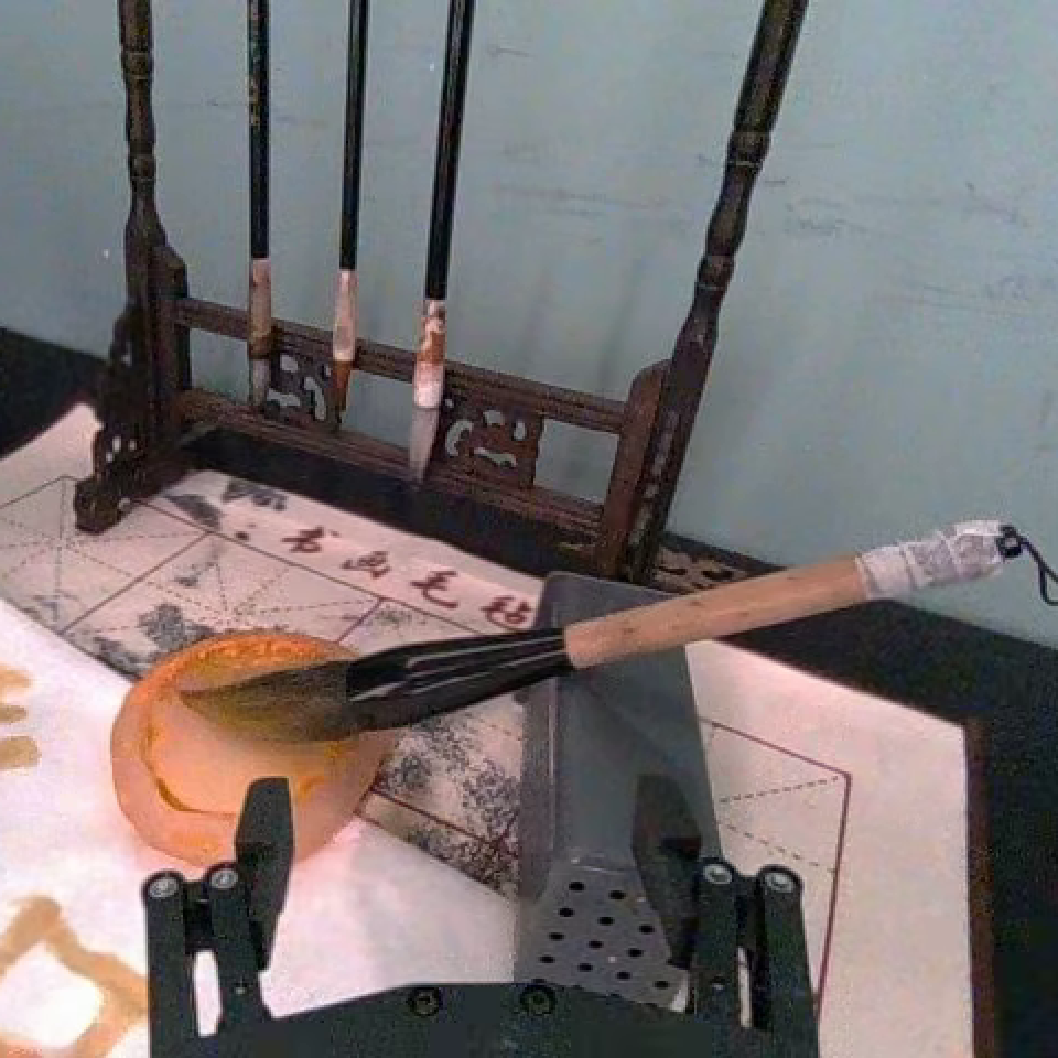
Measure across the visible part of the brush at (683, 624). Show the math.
True size ≈ 24.0 cm
Endpoints: (219, 723), (1015, 554)
Size in the image = √((1015 − 219)² + (723 − 554)²) = 814 px
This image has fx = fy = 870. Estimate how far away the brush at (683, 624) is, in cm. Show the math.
Distance from the camera = focal length × true size / size in the image = 870 × 24.0 / 814 = 25.7 cm
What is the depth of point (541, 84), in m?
0.412
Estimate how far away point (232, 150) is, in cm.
50.9
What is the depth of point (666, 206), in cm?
40.8
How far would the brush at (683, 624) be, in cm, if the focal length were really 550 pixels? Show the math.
Distance from the camera = focal length × true size / size in the image = 550 × 24.0 / 814 = 16.2 cm
